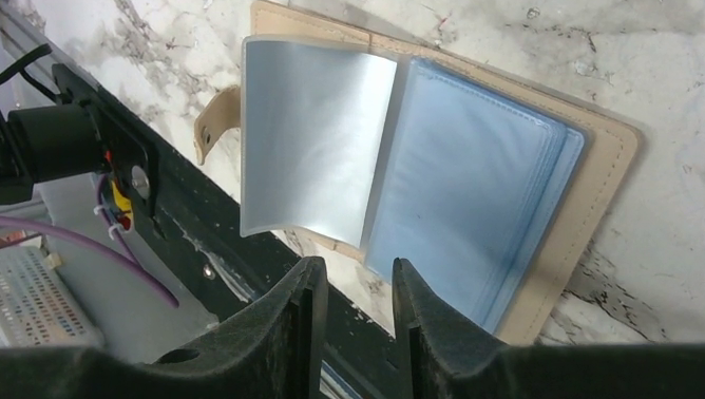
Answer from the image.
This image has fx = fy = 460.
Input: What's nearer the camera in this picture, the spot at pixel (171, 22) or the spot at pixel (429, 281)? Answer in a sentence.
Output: That would be the spot at pixel (429, 281).
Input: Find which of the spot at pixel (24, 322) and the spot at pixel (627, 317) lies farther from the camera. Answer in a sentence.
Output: The spot at pixel (24, 322) is further.
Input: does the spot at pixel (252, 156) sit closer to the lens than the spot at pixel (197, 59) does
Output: Yes
